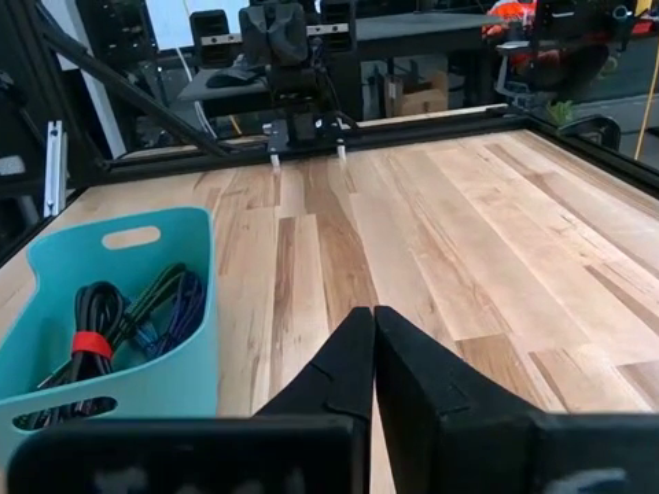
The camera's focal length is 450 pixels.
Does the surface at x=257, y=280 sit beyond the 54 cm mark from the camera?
No.
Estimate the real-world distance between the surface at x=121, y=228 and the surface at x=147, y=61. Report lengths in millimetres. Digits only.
3371
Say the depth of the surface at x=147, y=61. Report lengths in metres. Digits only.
3.238
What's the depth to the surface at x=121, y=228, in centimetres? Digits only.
37.3
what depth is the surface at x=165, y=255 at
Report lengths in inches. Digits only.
15.2
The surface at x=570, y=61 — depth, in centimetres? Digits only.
261.0
